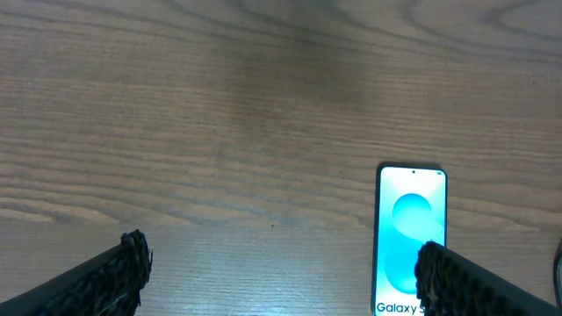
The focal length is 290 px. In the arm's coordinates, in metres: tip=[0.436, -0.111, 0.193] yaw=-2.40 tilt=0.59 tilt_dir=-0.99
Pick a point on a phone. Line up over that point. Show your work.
Phone: pixel (410, 204)
Where the gripper would land: (261, 214)
Gap right in the image ≈ 0.155 m
Gap up in the image ≈ 0.011 m
Image right, in the arm's axes = (cos(yaw), sin(yaw)) = (cos(-2.40), sin(-2.40)) = (-0.737, -0.675)
Image up, in the arm's axes = (-sin(yaw), cos(yaw)) = (0.675, -0.737)
Move = gap right × image right + gap up × image up = 0.155 × (-0.737, -0.675) + 0.011 × (0.675, -0.737) = (-0.107, -0.113) m
Target = tip + move = (0.436, -0.111) + (-0.107, -0.113) = (0.329, -0.224) m
Distance to move = √((-0.107)² + (-0.113)²) = 0.156 m
Already lined up (within 0.02 m)? 0.156 ≥ 0.02, so no
